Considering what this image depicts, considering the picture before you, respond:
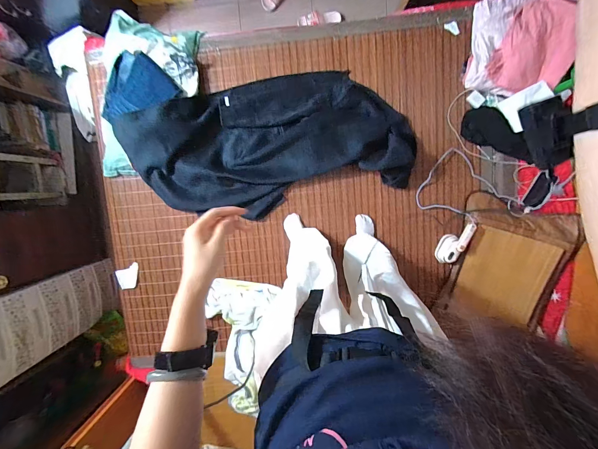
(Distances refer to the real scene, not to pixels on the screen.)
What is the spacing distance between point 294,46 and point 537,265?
130.5 cm

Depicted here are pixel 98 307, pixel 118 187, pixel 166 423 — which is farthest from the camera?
pixel 98 307

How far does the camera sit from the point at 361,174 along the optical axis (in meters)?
1.23

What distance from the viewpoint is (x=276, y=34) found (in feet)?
3.81

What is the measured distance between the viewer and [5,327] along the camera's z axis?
110.8 centimetres

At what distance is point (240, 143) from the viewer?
3.947ft

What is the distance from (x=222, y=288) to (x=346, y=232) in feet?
2.00

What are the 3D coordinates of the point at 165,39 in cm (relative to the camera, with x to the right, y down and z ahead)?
(-50.4, -69.6, 108.6)

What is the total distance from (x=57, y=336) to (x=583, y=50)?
1.86 m

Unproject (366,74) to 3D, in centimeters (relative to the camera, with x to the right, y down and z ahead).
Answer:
(27.5, -61.0, 117.1)

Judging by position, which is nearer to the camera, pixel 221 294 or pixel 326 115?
pixel 326 115

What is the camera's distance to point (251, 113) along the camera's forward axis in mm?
1176

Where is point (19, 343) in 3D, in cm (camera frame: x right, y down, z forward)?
(-112.2, 47.6, 115.7)

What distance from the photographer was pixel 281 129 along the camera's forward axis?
118.9 centimetres

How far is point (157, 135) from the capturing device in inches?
44.20

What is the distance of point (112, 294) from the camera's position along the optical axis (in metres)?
1.66

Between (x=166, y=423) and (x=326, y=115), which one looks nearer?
(x=166, y=423)

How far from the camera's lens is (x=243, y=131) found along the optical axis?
1.19 metres

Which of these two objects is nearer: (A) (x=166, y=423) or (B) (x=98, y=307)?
(A) (x=166, y=423)

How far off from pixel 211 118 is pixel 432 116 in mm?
898

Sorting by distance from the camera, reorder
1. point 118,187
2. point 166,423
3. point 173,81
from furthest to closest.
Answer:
point 118,187 → point 173,81 → point 166,423

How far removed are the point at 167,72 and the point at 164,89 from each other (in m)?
0.07

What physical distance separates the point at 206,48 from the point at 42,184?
3.316 feet
